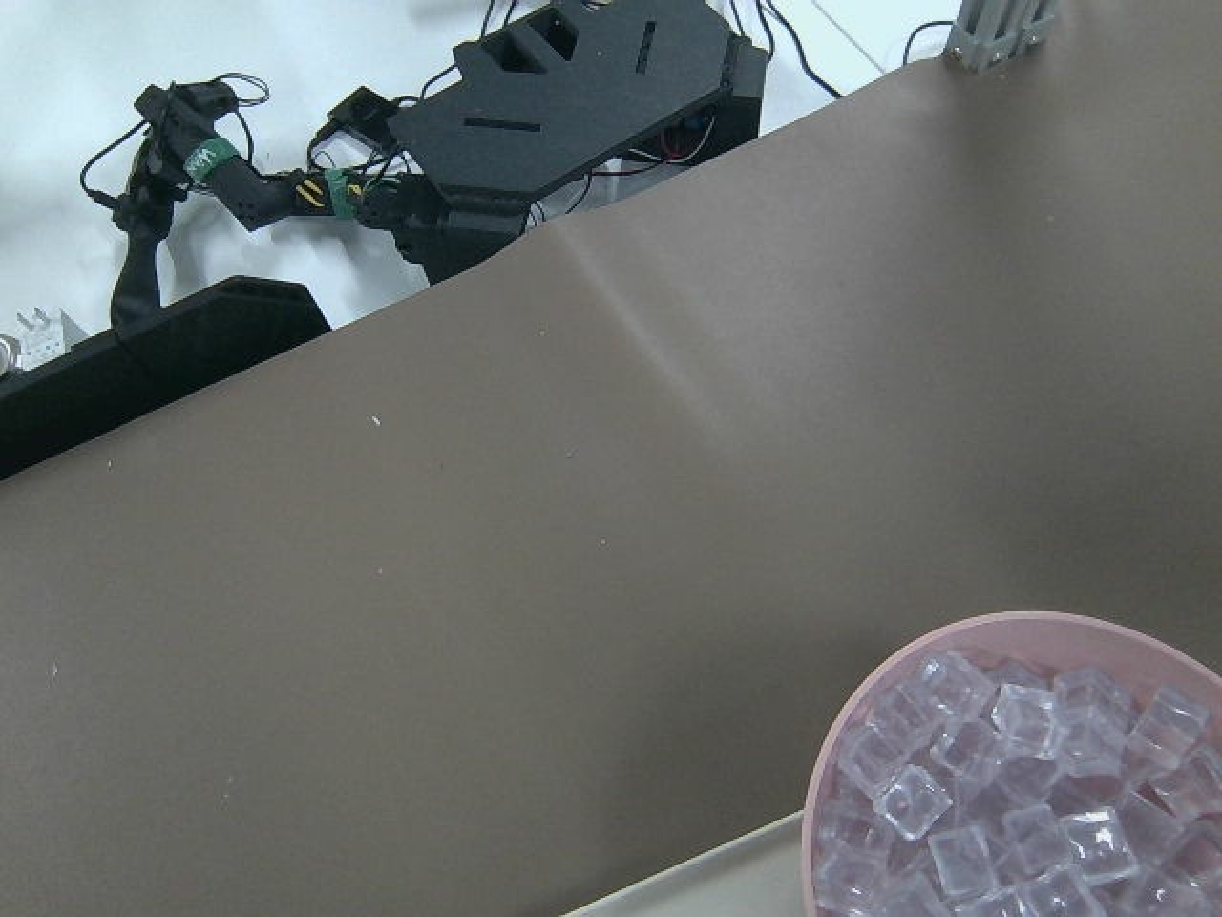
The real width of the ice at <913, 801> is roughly 1 inch.
